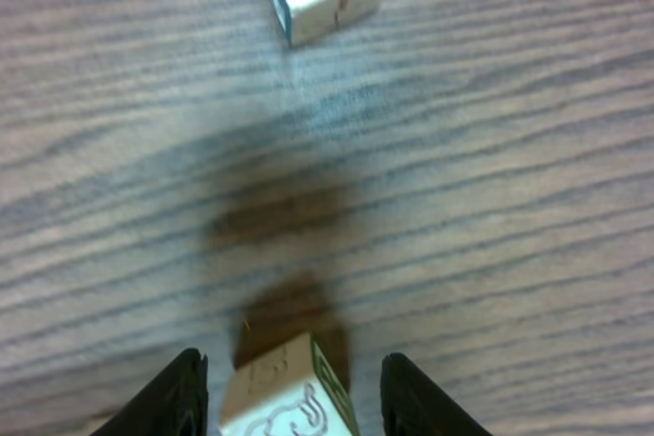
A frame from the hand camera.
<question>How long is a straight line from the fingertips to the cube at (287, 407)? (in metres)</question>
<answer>Roughly 0.013 m</answer>
